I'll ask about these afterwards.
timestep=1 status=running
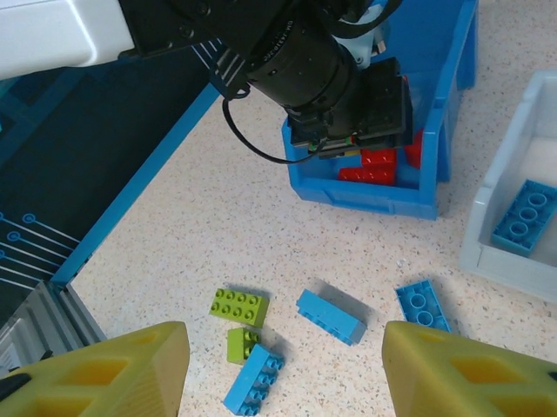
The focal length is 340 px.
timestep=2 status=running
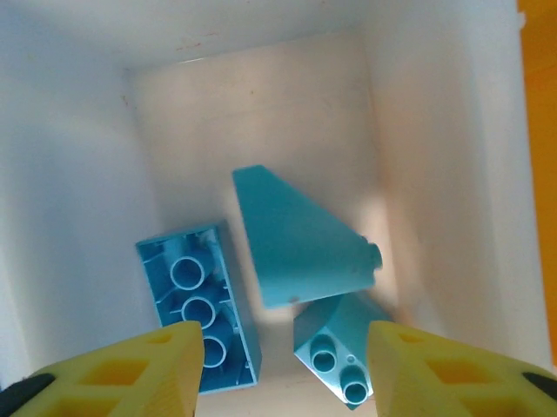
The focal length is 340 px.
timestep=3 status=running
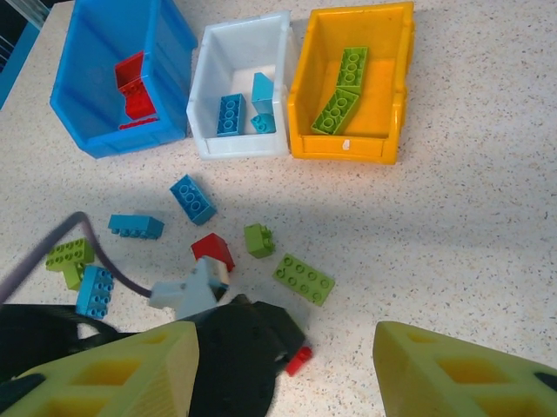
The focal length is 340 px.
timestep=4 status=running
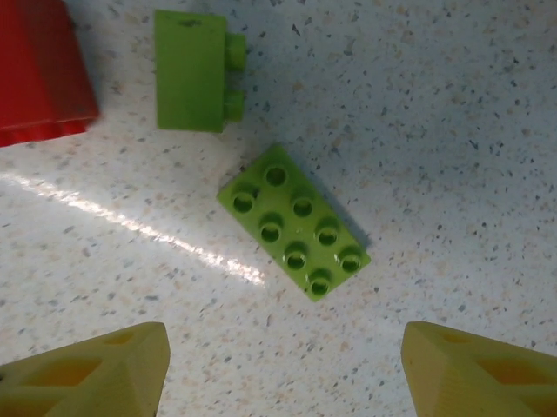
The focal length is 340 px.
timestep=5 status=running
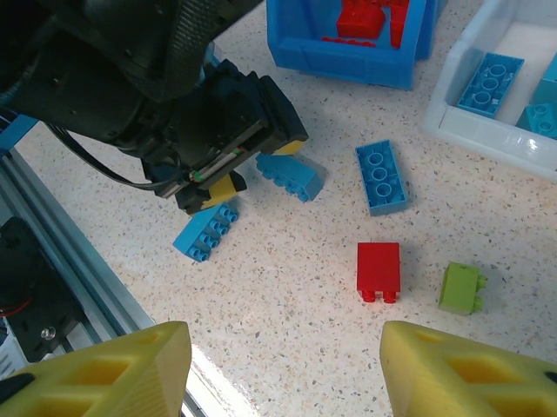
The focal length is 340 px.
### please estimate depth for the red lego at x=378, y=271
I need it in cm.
About 26 cm

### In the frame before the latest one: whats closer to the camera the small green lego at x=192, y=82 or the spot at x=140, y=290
The small green lego at x=192, y=82

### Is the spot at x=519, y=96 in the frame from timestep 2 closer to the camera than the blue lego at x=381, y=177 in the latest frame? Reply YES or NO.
YES

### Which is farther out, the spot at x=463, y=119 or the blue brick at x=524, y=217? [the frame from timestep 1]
The spot at x=463, y=119

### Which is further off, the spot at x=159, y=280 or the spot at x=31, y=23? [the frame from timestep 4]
The spot at x=159, y=280

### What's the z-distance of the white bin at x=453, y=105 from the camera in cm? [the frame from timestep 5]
About 30 cm

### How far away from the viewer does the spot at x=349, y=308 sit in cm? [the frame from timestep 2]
About 13 cm

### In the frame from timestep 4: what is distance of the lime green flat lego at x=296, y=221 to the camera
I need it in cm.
About 14 cm

